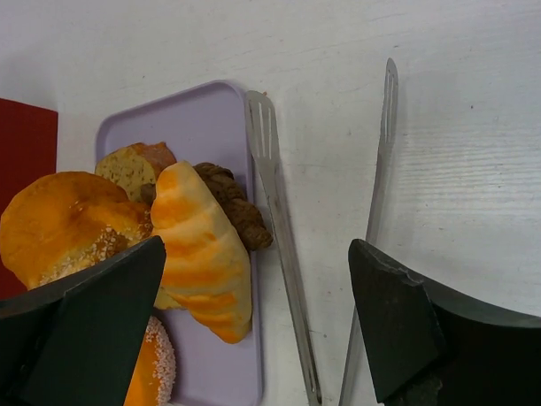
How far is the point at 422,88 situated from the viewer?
23.8cm

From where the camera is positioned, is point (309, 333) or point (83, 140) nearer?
point (309, 333)

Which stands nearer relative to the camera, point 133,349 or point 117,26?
point 133,349

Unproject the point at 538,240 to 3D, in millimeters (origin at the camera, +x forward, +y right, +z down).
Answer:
(202, 158, 22)

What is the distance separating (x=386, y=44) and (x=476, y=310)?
229 millimetres

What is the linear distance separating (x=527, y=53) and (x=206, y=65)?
0.259 m

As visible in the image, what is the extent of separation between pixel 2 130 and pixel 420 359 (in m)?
0.519

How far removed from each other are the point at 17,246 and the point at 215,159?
6.79 inches

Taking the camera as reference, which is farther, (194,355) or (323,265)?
(194,355)

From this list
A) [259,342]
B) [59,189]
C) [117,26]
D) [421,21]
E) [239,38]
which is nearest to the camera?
[421,21]

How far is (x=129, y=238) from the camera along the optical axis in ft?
0.859

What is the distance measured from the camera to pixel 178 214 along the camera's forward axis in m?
0.227

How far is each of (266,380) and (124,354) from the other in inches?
8.60

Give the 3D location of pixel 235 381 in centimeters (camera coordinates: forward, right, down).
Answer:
(31.1, -3.1, 16.3)

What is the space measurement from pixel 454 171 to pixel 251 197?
0.158 metres

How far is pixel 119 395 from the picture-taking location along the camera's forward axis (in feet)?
0.354

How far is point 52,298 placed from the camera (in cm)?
8.2

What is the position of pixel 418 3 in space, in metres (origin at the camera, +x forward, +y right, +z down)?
(0.242, 0.103, -0.139)

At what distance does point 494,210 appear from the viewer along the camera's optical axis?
21.4 centimetres

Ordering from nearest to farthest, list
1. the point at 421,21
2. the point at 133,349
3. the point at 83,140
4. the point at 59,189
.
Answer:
the point at 133,349 < the point at 421,21 < the point at 59,189 < the point at 83,140

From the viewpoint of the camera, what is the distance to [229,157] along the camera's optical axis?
1.054 ft

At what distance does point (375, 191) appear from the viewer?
0.253 meters

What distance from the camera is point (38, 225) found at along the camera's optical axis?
0.818ft
